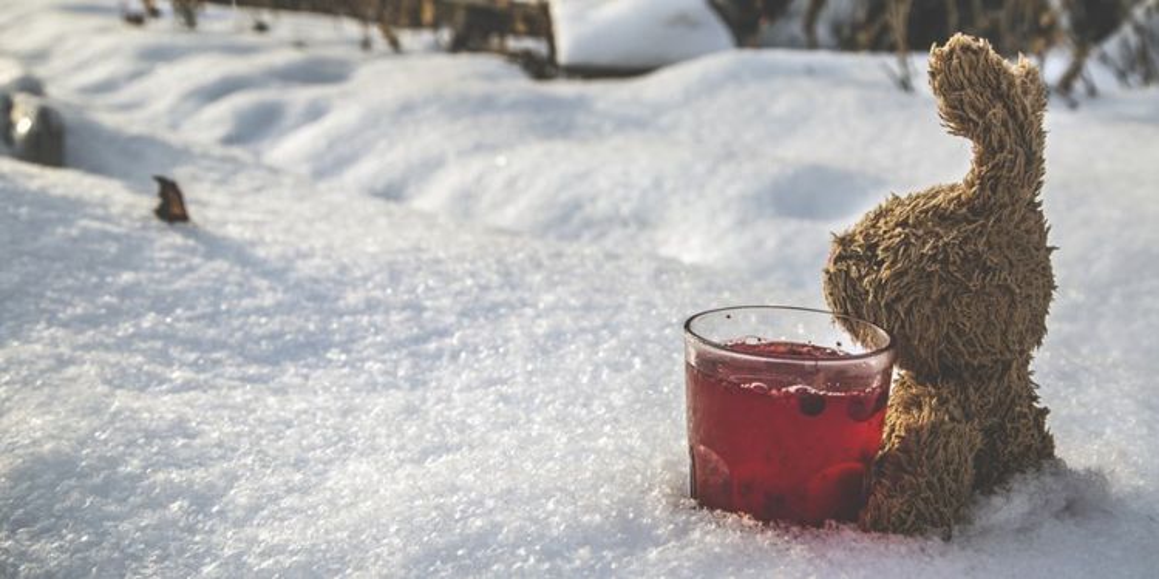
How far are the red drink located at (784,428) and the glass rim located at (788,358) from each other? Use millimeters. Return JSON. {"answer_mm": 29}
I'm curious how long the glass rim is. Use millimeters. Return JSON. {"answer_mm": 80}
How much jaw opening does the red drink require? Use millimeters. Return JSON. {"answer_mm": 77}
